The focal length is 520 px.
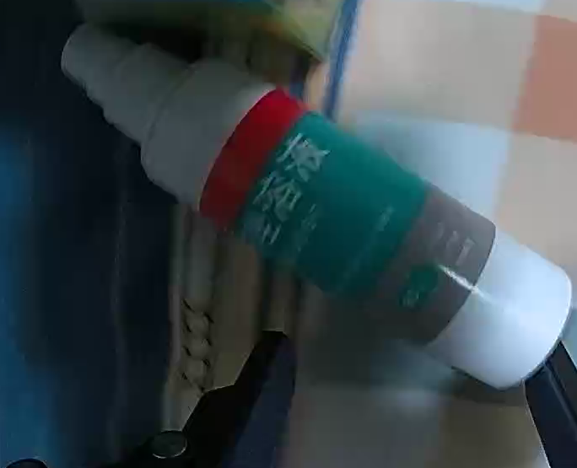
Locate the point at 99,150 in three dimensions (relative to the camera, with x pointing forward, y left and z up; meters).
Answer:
(0.130, 0.051, 0.021)

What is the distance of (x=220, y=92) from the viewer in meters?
0.093

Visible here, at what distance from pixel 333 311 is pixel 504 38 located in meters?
0.075

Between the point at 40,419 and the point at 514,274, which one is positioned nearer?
the point at 514,274

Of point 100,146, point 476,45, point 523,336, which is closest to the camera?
point 523,336

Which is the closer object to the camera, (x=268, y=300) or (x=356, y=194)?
(x=356, y=194)

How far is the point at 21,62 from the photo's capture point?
0.411 ft

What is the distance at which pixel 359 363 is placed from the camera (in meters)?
0.121

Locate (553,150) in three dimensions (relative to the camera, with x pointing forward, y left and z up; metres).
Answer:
(0.107, -0.061, 0.019)

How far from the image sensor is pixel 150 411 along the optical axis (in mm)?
148

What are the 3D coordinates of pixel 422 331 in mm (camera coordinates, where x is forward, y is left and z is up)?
(87, -23, -17)

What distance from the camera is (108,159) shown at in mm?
130

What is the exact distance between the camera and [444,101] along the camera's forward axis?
110mm

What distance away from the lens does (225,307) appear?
12.8 cm

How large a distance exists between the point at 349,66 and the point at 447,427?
0.297 feet

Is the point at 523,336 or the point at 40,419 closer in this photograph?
the point at 523,336

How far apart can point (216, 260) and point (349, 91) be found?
0.051 meters

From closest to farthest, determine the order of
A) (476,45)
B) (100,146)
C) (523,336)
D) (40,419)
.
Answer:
(523,336)
(476,45)
(100,146)
(40,419)

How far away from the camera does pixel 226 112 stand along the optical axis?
0.091 metres

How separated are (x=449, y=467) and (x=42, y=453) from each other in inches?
5.34

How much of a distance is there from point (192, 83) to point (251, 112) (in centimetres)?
1.5

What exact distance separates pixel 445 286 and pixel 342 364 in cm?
4.7

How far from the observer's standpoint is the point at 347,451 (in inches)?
5.05
